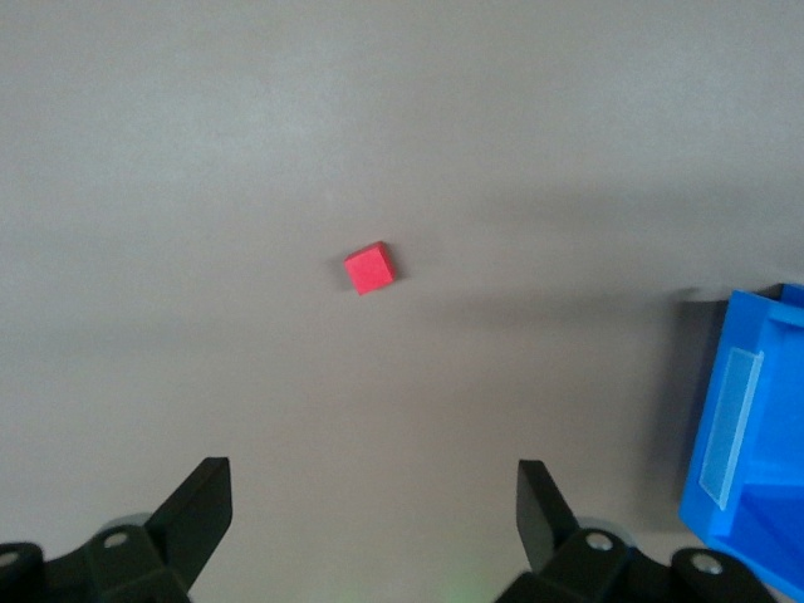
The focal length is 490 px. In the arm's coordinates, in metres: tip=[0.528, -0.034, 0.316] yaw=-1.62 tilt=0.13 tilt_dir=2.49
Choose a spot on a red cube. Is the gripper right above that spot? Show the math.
Red cube: pixel (371, 266)
Where the gripper would land: (419, 306)
Offset right in the picture ≈ -0.040 m
Offset up in the picture ≈ 0.044 m
Picture right, in the arm's axes = (cos(yaw), sin(yaw)) = (cos(-1.62), sin(-1.62)) = (-0.049, -0.999)
Picture up, in the arm's axes = (-sin(yaw), cos(yaw)) = (0.999, -0.049)
Move = offset right · picture right + offset up · picture up = -0.040 · (-0.049, -0.999) + 0.044 · (0.999, -0.049) = (0.046, 0.038) m
Goal = tip + move = (0.528, -0.034) + (0.046, 0.038) = (0.574, 0.004) m
Distance to move = √(0.046² + 0.038²) = 0.060 m
Lined up (within 0.02 m)? 0.060 ≥ 0.02, so no
